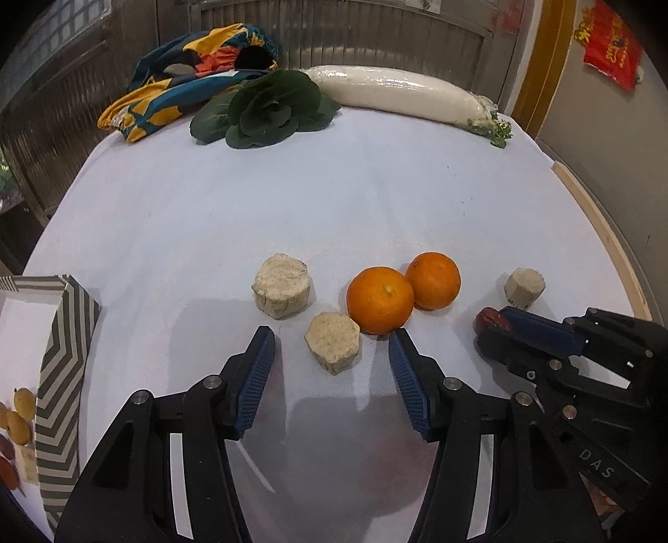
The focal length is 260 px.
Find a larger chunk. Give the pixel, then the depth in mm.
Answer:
(282,285), 124 mm

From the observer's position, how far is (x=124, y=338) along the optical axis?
0.114m

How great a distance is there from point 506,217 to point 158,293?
0.287 m

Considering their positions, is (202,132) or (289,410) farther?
(202,132)

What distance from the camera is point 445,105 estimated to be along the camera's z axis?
285 millimetres

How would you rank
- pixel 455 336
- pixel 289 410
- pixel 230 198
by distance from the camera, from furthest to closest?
pixel 230 198
pixel 455 336
pixel 289 410

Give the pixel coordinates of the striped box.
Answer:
[62,355]

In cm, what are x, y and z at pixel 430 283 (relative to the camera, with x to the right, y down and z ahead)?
(5.1, 0.5, 12.6)

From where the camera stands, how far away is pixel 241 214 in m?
0.175

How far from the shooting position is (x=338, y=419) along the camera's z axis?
0.105m

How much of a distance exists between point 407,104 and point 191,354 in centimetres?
37.4

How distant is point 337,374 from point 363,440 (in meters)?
0.035

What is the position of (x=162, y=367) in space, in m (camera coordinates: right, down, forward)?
(-0.090, 0.050, 0.109)

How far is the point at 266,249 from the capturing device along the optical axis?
157mm

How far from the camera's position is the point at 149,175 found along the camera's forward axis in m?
0.207

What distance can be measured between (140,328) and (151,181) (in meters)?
0.163

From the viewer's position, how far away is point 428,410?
0.068m

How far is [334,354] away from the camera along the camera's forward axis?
107mm

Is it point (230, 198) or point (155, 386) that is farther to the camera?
point (230, 198)
